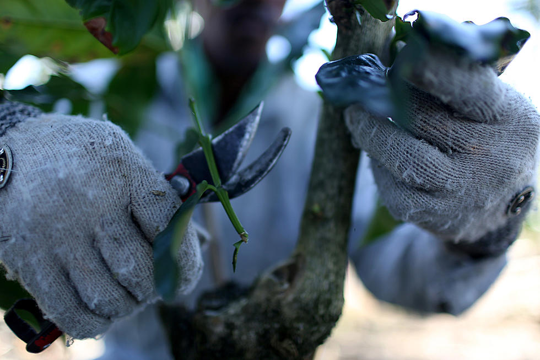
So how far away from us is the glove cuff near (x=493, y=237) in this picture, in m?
0.298 meters
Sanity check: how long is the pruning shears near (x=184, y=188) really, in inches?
7.1 inches
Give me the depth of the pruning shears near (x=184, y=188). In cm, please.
21.9 centimeters
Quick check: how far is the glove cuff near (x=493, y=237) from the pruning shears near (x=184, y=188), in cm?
22.2 centimeters
